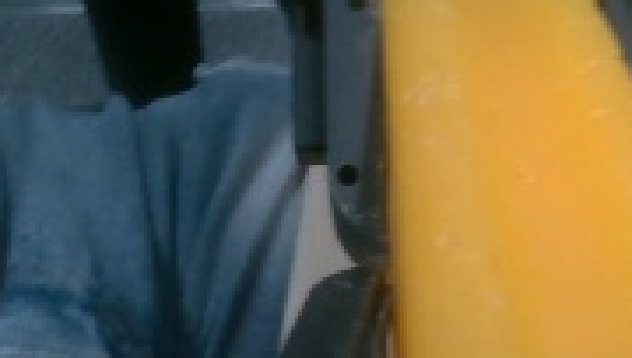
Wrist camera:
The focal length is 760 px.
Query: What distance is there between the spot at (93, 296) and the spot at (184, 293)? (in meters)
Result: 0.036 m
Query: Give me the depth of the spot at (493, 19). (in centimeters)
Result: 10.0 cm
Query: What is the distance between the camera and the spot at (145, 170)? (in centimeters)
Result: 31.7 cm
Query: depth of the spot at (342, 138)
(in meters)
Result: 0.128 m
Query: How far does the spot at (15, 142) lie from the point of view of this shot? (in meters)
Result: 0.310 m
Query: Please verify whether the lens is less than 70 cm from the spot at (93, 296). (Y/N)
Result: Y
